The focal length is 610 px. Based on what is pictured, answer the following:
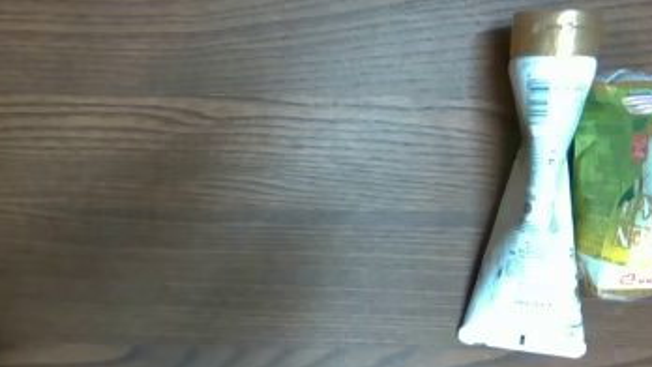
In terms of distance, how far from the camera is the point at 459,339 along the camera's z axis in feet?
1.341

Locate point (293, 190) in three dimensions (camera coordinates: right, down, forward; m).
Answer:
(-0.022, 0.004, 0.397)

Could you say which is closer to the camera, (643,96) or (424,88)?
(643,96)

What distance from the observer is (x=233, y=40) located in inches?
15.37

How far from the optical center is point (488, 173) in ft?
1.331

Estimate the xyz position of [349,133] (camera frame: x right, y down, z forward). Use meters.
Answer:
(0.014, -0.032, 0.398)

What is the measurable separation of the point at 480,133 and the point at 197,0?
0.661ft

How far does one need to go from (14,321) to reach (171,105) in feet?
0.582

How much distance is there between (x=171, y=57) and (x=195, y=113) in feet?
0.128

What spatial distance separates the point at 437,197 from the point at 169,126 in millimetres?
180

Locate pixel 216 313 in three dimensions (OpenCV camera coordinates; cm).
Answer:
(-7.3, 8.6, 39.7)

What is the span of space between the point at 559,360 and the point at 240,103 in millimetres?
273

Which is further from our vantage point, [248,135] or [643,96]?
[248,135]

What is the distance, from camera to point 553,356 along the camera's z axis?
414mm

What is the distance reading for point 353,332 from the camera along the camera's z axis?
1.325 feet

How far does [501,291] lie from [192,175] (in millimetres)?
208

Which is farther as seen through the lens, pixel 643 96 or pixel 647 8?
pixel 647 8

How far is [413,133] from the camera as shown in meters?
0.401

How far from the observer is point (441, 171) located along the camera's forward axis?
40.3 cm

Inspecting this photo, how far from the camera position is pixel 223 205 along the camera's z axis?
394mm

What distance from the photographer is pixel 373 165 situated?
0.400 meters
